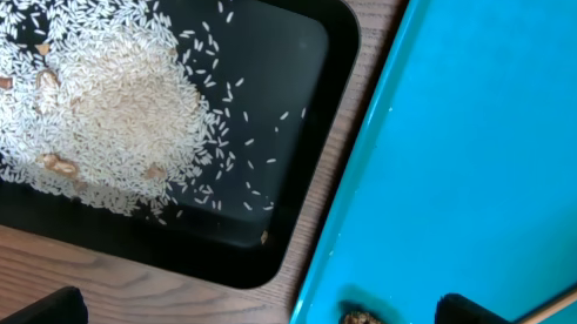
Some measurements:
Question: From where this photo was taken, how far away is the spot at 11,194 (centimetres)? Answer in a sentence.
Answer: Its depth is about 25.0 cm.

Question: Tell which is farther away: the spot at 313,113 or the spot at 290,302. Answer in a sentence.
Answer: That would be the spot at 290,302.

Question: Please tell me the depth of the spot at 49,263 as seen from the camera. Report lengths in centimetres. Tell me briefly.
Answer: Around 27.8 cm.

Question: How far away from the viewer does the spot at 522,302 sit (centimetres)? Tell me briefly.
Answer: About 30.7 cm.

